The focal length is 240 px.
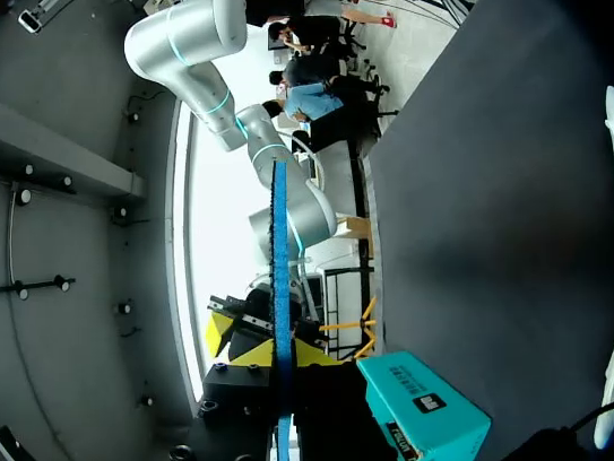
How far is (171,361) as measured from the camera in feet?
8.358

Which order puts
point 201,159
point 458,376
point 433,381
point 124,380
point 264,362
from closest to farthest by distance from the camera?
point 264,362, point 458,376, point 433,381, point 124,380, point 201,159

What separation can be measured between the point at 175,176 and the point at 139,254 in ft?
3.863

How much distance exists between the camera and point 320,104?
1969 mm

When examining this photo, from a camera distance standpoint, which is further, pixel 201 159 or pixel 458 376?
pixel 201 159

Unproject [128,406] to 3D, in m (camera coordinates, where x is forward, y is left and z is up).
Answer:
(1.787, 2.279, -2.254)

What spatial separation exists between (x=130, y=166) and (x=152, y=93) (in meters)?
1.367

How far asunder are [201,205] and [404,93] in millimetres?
2817

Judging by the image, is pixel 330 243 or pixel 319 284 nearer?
pixel 319 284

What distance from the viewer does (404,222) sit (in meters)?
0.647

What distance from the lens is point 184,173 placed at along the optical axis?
2917 mm

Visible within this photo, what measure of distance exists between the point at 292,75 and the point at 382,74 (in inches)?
38.77

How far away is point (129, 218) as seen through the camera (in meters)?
2.634

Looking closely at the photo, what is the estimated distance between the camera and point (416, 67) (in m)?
1.464

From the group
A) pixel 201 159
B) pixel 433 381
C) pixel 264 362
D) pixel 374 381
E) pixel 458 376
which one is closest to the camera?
pixel 264 362

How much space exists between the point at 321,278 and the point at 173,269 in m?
1.845

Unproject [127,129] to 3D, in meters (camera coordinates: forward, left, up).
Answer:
(2.605, 2.633, 1.612)

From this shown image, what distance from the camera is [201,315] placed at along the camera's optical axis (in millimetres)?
2933

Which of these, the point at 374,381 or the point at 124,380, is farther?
the point at 124,380

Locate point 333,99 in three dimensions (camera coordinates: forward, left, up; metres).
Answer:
(1.956, -0.259, 1.200)

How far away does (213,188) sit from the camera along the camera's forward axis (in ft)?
10.219

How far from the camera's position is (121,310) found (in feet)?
7.393

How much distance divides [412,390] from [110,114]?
3.905 meters
